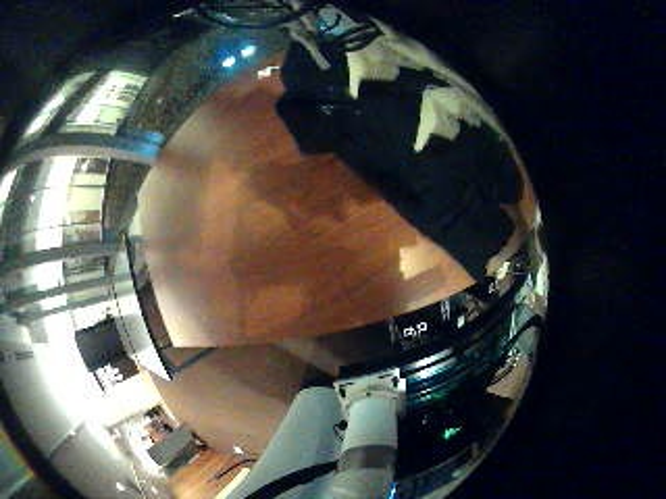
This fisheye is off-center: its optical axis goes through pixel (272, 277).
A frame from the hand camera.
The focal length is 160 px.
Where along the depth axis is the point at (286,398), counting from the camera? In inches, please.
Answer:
It's about 47.8 inches away.
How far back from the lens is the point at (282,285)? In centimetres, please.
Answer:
Estimated at 22.8 centimetres.
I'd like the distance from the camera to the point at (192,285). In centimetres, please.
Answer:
32.9 centimetres from the camera.
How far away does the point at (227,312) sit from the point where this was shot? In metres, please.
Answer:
Approximately 0.289 metres.
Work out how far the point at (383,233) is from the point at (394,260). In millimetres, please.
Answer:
They're about 35 millimetres apart.
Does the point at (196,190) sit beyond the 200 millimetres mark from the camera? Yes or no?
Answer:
Yes
